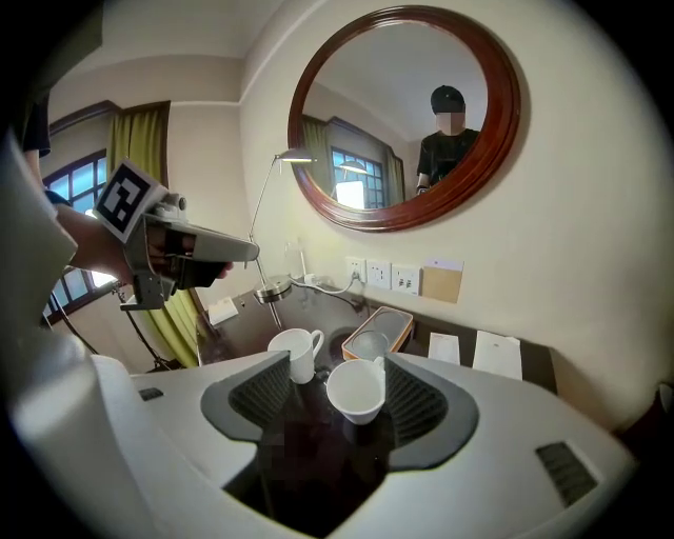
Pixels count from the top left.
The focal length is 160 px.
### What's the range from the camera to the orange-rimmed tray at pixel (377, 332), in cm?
35.2 centimeters

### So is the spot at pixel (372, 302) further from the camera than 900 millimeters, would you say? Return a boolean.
False

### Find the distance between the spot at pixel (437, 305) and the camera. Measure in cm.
40.5 centimeters

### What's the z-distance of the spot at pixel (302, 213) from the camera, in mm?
706 millimeters

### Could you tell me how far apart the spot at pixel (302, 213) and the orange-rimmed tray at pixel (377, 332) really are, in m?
0.607 meters

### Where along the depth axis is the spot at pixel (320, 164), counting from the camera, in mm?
528 millimeters

